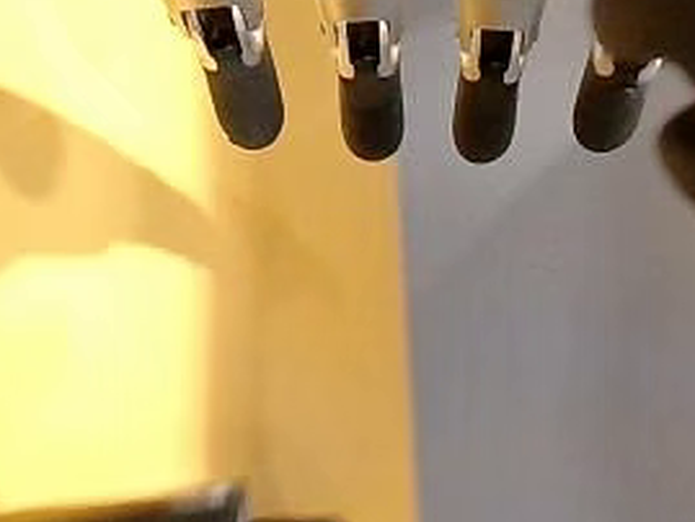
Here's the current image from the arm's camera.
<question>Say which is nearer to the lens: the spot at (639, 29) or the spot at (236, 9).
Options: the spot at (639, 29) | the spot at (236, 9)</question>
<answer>the spot at (639, 29)</answer>
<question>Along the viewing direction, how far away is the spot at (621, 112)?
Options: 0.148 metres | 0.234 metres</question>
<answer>0.148 metres</answer>
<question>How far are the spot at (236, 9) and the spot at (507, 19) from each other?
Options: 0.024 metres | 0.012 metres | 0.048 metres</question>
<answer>0.048 metres</answer>
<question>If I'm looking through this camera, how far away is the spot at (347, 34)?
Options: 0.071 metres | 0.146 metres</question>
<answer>0.146 metres</answer>
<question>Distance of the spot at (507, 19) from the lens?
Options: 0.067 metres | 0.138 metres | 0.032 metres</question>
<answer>0.138 metres</answer>
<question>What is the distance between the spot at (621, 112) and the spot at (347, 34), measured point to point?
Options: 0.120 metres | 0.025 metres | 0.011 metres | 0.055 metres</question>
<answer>0.055 metres</answer>
